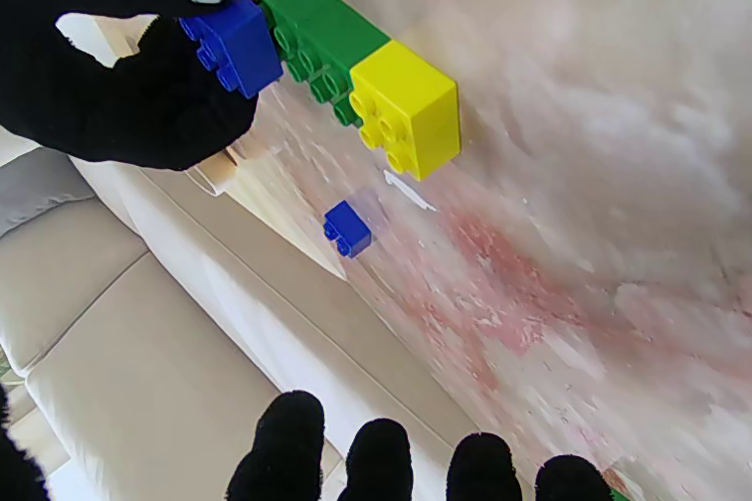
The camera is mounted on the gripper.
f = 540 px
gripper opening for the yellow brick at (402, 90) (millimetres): 37
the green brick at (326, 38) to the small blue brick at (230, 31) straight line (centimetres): 4.3
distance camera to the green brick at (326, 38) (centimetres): 18.7
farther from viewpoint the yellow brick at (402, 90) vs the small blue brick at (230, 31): small blue brick
